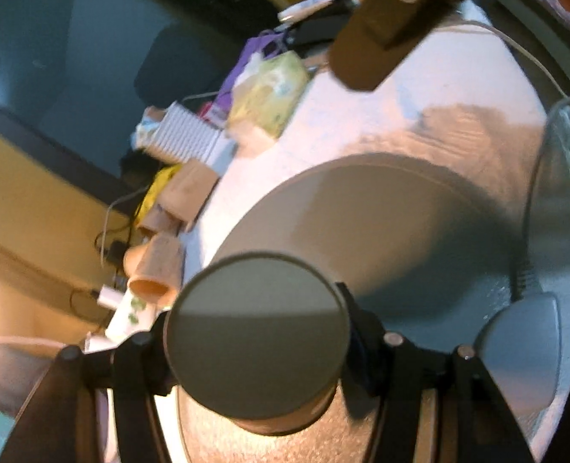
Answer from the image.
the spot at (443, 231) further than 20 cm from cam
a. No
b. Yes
a
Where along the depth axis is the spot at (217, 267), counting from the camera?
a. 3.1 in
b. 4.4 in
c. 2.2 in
a
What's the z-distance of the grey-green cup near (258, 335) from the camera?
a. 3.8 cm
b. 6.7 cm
b
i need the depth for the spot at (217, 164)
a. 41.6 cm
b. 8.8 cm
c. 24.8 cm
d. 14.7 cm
a
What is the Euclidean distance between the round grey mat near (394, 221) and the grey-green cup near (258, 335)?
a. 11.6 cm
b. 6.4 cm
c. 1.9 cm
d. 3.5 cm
a
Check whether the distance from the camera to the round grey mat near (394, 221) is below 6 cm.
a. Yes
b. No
b
